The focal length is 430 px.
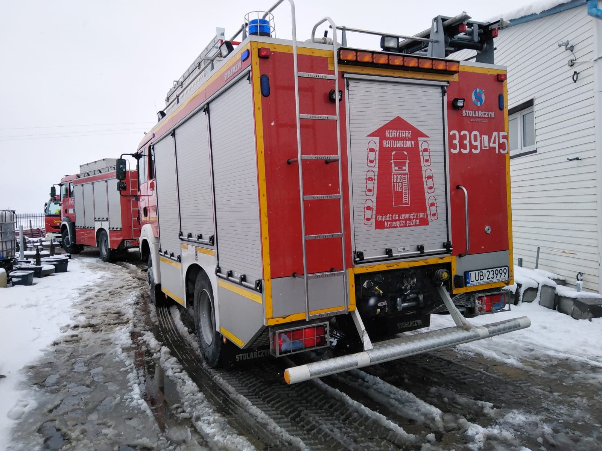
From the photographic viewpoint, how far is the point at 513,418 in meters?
3.64

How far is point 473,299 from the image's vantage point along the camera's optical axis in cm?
450

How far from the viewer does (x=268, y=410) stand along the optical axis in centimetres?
395

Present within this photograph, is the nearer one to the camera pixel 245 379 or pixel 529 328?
pixel 245 379

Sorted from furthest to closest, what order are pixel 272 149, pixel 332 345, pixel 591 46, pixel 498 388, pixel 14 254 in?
pixel 14 254, pixel 591 46, pixel 332 345, pixel 498 388, pixel 272 149

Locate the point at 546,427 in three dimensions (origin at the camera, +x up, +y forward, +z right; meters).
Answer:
(-1.66, 3.49, 2.01)

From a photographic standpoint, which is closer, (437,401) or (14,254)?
(437,401)

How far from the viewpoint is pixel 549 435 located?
11.1 feet

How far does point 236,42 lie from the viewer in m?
5.22

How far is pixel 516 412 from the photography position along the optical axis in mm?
3740

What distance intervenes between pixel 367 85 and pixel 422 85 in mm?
651

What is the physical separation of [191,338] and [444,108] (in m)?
4.59

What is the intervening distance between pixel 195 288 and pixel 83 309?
4.11 m

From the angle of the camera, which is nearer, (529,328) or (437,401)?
(437,401)

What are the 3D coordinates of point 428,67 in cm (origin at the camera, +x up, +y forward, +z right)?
(153, 412, 124)

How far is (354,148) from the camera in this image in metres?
3.91

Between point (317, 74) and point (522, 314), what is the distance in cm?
534

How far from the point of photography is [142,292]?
9695mm

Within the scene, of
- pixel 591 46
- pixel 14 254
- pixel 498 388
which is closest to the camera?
pixel 498 388

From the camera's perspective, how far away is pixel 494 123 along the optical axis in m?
4.62

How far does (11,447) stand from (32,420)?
18.7 inches

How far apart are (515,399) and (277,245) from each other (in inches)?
106

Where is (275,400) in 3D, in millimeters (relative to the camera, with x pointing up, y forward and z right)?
(-1708, 4164, -252)
